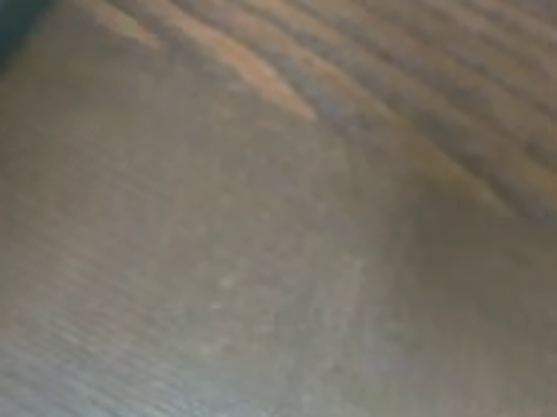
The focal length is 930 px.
From where the picture was taken, point column 509, row 24 is about 335mm away.
A straight line from point column 509, row 24 to point column 241, row 75 would be 98mm long.
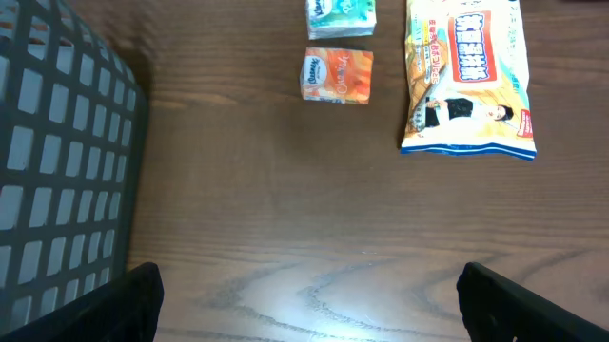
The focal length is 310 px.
From where the picture was taken, point column 67, row 60 is about 218mm away.
A straight line from point column 516, row 141 to point column 540, row 189 would be 72mm long.
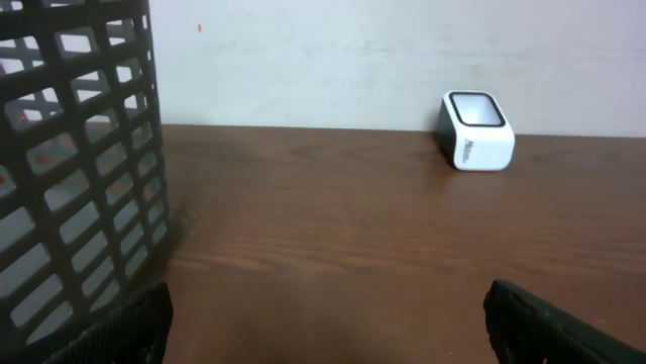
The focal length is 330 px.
From where the picture was taken, point column 28, row 173 is about 152mm away.
A straight line from point column 622, row 250 to point column 390, row 132 would be 367mm long.
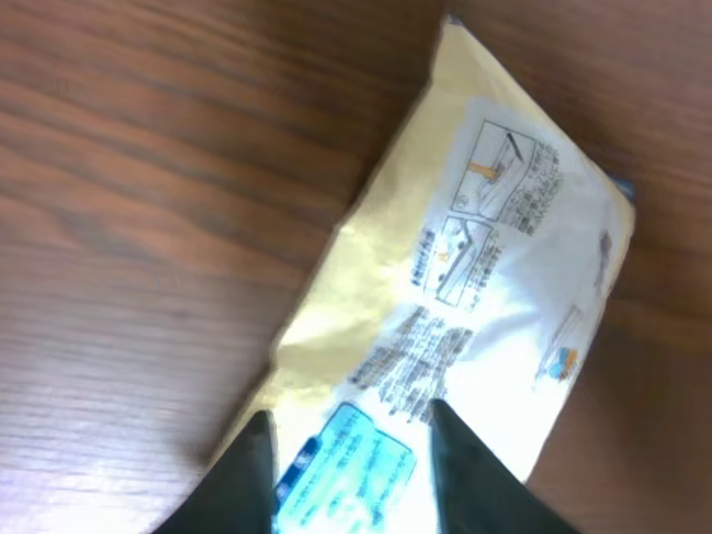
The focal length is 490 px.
From where the picture was taken, point column 148, row 155 is about 176mm away.
A straight line from point column 148, row 155 to point column 167, row 295 would be 52mm long.
